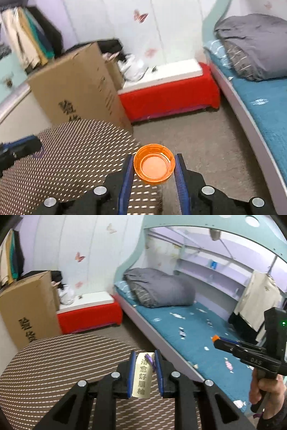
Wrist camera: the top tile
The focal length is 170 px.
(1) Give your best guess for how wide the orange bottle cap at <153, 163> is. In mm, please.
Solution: 30
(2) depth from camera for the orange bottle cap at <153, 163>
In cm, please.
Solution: 12.2
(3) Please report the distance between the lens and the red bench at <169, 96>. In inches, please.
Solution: 51.9
